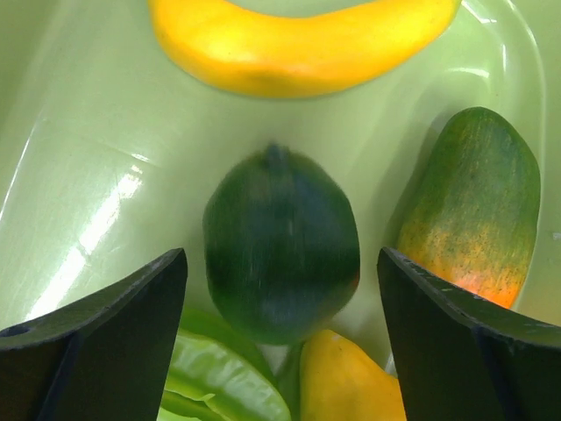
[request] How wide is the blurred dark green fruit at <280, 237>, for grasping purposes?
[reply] 2.5 inches
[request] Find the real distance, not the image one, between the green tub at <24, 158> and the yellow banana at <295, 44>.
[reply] 4.9 inches
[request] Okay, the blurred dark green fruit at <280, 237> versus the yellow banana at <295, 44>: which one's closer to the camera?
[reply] The blurred dark green fruit
